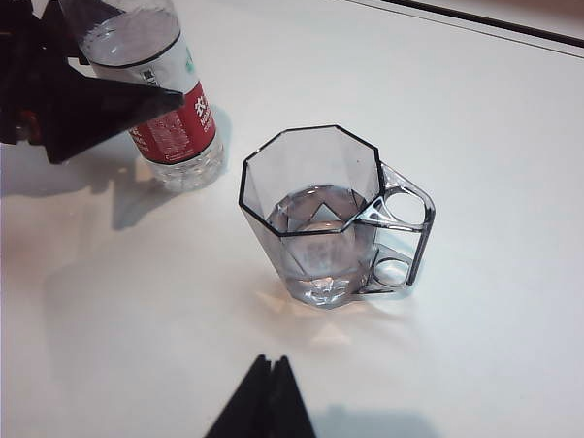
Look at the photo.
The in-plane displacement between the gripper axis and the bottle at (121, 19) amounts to 10.9cm to the left and 3.8cm up.
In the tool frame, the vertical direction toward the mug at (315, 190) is down.
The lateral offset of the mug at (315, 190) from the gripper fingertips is 0.5cm to the right.
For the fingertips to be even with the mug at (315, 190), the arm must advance 19.3cm.
